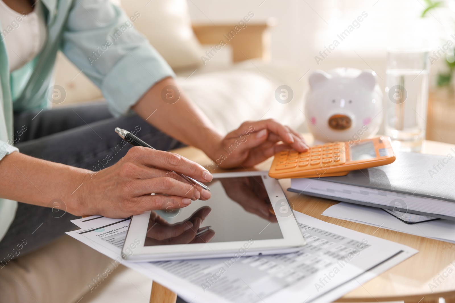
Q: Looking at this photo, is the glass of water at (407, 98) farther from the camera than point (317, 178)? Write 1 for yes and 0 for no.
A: 1
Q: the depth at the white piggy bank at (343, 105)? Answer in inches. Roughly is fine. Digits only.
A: 32
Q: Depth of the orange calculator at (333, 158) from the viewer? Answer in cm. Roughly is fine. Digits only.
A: 67
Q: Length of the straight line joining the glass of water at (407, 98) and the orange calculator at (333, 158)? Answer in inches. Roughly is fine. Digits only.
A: 10
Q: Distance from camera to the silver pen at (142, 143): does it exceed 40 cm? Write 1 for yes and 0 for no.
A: 1
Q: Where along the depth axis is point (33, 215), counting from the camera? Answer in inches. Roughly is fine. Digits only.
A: 33
